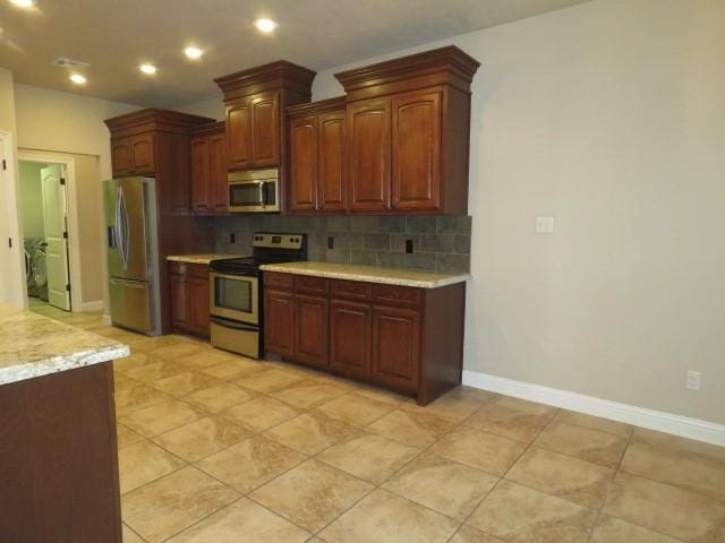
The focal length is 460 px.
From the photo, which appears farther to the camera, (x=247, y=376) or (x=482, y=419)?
(x=247, y=376)

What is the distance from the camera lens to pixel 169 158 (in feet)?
16.5

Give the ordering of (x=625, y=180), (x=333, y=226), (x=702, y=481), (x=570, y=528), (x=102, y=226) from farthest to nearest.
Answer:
(x=102, y=226), (x=333, y=226), (x=625, y=180), (x=702, y=481), (x=570, y=528)

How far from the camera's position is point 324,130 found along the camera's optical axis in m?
3.87

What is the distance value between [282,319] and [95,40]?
2693 millimetres

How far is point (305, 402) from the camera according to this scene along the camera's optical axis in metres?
3.28

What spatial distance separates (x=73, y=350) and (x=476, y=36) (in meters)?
3.30

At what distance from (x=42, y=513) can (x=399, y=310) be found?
7.66 feet

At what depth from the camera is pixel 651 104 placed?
2.76m

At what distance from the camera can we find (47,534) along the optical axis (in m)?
1.31

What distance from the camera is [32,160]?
17.0 ft

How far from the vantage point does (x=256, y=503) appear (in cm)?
211

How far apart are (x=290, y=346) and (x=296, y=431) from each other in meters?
1.22

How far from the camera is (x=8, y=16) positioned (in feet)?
10.6

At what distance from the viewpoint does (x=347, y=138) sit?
3691mm

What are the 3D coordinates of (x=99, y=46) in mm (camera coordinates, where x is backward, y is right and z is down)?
(-3799, -2176, -1858)

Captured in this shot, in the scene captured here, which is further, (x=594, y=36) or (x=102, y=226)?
(x=102, y=226)

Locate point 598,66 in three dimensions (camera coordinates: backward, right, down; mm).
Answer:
(-2922, 1501, -1307)

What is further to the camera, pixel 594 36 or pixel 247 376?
pixel 247 376

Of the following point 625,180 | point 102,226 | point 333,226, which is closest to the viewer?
point 625,180

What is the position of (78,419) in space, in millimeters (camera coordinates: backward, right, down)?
(-1348, -832, 433)

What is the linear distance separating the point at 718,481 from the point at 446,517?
146 cm

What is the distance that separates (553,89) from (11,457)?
3380 millimetres
